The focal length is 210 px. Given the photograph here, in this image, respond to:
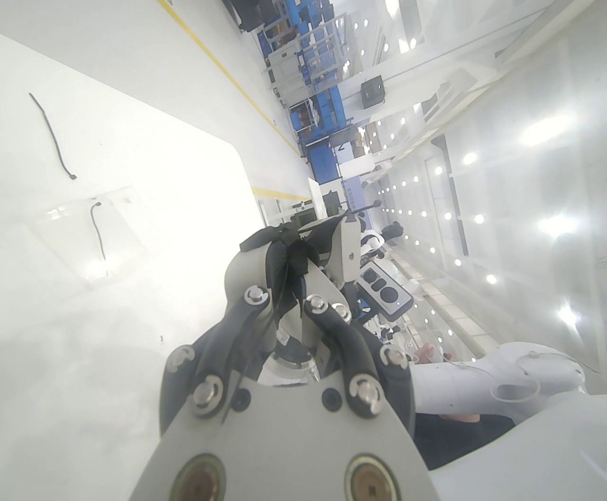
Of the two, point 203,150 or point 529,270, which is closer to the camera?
point 203,150

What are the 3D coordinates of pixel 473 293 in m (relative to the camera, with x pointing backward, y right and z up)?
(-5.399, 4.649, -1.134)

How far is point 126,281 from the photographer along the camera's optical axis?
0.28 metres

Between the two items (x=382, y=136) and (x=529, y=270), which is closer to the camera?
(x=529, y=270)

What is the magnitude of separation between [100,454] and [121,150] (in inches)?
14.96

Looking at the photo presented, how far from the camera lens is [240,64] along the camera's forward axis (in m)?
3.08

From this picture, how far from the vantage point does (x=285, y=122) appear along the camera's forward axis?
4949mm

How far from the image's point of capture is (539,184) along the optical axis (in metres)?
3.68

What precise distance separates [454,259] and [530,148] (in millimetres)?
2971

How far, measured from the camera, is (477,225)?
4.98 metres

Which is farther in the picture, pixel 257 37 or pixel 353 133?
pixel 353 133

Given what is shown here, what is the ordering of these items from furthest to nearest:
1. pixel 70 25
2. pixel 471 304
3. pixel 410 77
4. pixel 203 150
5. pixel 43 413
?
1. pixel 471 304
2. pixel 410 77
3. pixel 70 25
4. pixel 203 150
5. pixel 43 413

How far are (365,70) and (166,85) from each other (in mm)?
4707

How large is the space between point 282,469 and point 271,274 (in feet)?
0.24

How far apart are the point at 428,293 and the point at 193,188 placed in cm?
707.5

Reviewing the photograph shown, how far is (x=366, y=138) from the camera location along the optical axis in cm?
604.9

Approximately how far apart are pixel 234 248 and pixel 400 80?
583.4cm

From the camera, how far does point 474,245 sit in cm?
515.3

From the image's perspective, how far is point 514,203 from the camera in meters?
4.12

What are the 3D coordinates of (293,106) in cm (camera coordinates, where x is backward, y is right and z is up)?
(-504.2, 3.1, 340.9)

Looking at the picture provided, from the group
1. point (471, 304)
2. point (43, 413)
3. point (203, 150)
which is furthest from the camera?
point (471, 304)

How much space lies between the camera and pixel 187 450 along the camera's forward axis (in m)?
0.05

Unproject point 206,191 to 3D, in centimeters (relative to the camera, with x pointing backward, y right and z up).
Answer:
(-50.5, -20.3, 13.6)
